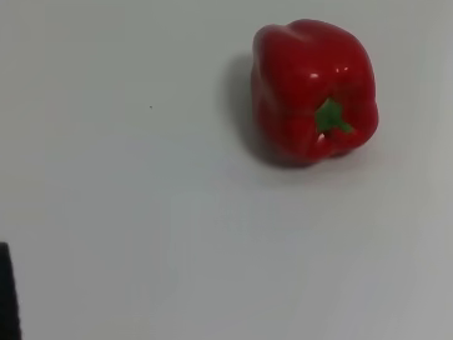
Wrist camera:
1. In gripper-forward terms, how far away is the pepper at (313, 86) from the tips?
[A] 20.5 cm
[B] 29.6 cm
[B] 29.6 cm
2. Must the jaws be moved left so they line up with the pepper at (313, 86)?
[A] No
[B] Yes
[A] No
